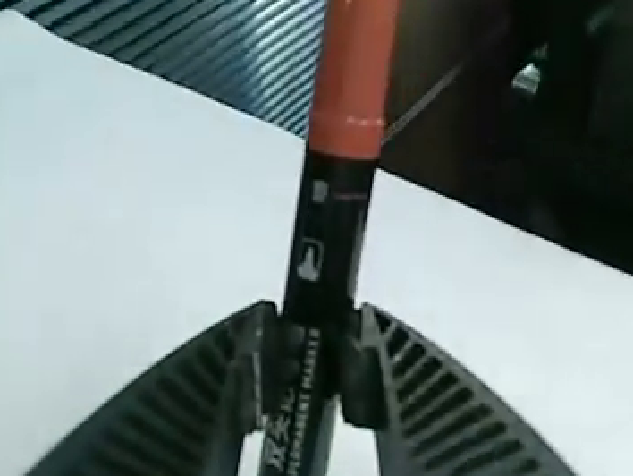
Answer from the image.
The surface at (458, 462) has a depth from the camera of 3.9 inches.
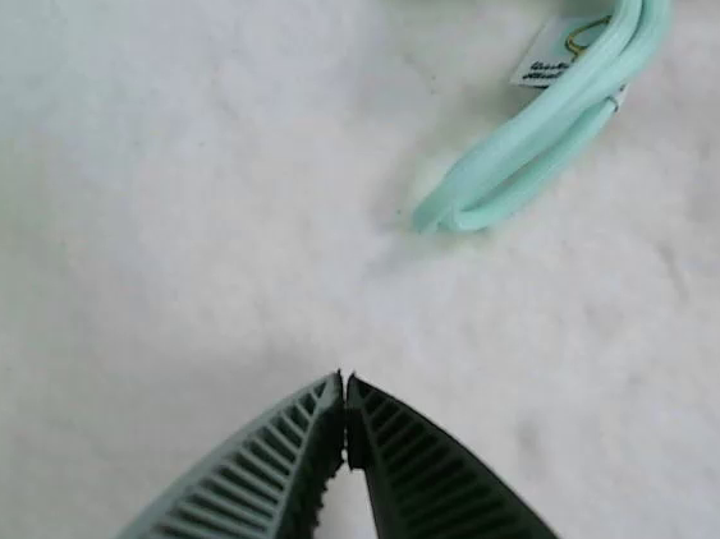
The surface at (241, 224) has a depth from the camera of 7.1 inches.
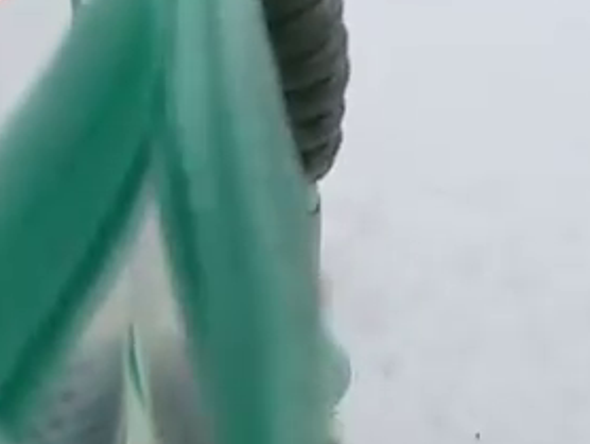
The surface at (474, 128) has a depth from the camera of 16.2 inches.
